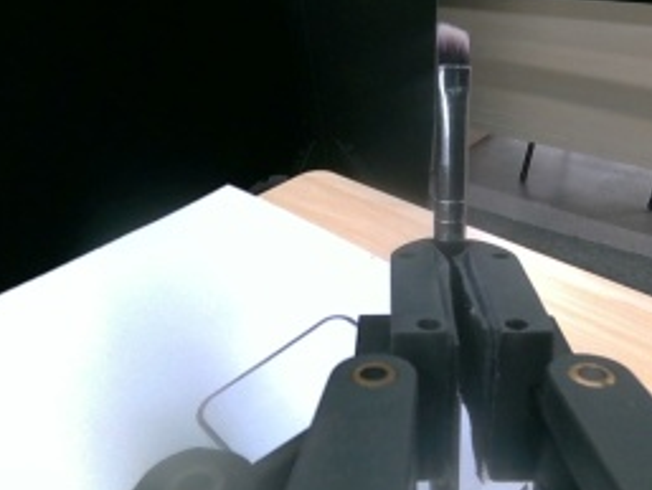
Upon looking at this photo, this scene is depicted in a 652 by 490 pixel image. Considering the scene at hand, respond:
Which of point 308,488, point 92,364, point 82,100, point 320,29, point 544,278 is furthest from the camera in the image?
point 320,29

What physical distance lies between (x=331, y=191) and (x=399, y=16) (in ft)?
2.255

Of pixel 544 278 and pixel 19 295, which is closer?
pixel 544 278

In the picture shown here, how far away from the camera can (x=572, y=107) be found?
4.288 feet

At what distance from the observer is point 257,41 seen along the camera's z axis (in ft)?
3.341

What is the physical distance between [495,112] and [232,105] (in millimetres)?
800

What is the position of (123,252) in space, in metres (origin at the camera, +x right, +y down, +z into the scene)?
(-0.156, 0.006, 0.455)

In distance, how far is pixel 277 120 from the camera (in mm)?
1102

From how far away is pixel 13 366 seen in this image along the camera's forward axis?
36.3 cm

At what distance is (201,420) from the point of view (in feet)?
0.983

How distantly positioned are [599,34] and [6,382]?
128.1cm

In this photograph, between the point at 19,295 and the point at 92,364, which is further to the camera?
the point at 19,295

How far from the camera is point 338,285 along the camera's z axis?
0.374 metres

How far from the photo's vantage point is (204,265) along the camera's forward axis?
423 mm

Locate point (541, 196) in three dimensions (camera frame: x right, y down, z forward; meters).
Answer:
(0.694, -0.156, 1.704)

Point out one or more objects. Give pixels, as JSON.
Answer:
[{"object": "makeup brush", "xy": [447, 140]}]

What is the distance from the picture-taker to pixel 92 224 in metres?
0.847

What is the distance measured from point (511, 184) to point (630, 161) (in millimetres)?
551
